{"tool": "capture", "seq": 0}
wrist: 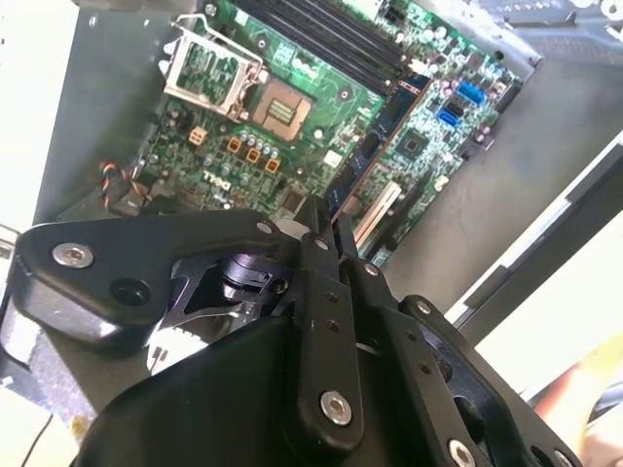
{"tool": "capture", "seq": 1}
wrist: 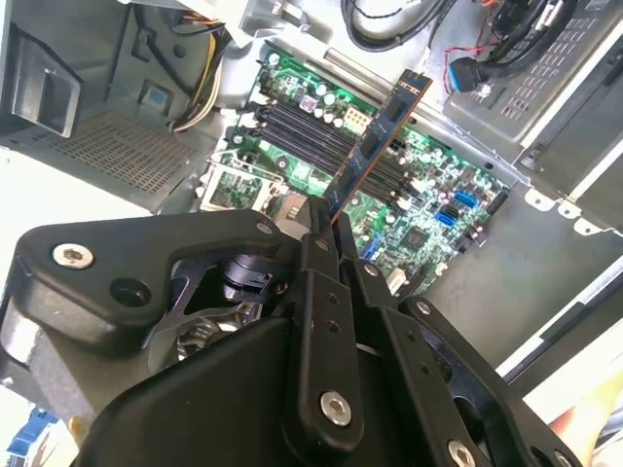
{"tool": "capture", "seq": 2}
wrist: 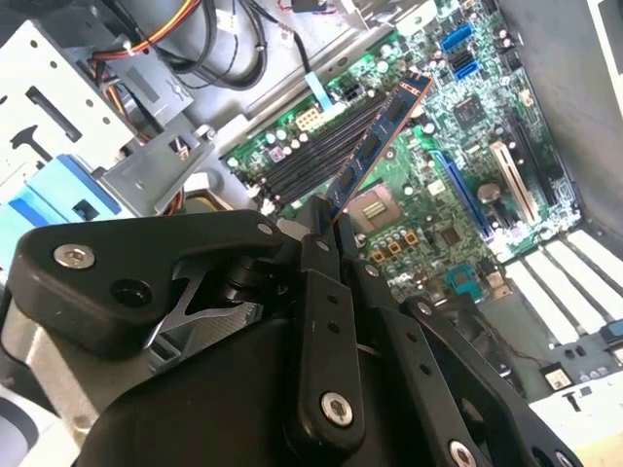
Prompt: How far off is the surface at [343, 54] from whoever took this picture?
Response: 309 mm.

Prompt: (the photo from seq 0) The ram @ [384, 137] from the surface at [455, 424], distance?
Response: 102 mm.

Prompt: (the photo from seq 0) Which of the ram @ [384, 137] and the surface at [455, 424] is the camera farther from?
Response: The ram @ [384, 137].

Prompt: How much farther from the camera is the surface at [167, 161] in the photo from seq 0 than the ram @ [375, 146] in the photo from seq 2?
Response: 189 mm.

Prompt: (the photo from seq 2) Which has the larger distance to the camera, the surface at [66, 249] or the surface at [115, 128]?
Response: The surface at [115, 128].

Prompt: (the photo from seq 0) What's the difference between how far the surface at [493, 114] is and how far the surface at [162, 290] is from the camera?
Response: 240 mm.

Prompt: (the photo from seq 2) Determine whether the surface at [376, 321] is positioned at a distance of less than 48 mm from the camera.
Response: No.

